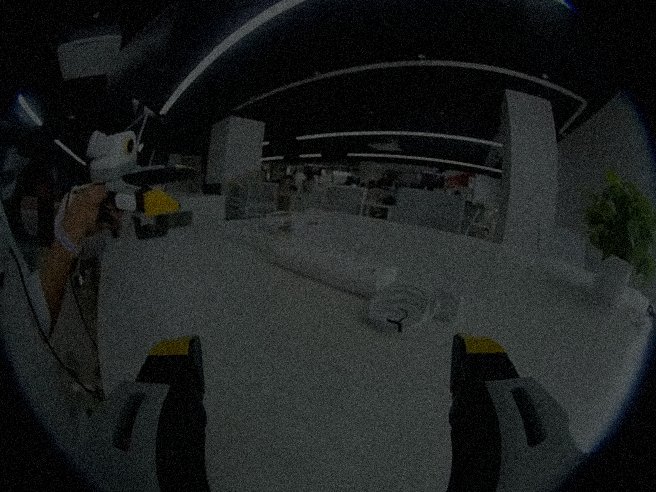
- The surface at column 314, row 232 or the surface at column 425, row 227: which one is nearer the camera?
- The surface at column 314, row 232
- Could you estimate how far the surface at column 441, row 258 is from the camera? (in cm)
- Roughly 47.3 cm
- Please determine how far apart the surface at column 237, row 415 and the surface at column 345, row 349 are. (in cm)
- Roughly 10.8 cm
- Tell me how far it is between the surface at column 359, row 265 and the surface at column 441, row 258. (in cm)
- Roughly 28.9 cm
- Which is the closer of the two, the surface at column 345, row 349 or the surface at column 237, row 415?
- The surface at column 237, row 415
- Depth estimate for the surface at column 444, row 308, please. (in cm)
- Roughly 21.8 cm
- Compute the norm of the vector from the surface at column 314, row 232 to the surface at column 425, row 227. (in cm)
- Roughly 87.5 cm
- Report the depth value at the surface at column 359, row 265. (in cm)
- Roughly 30.1 cm
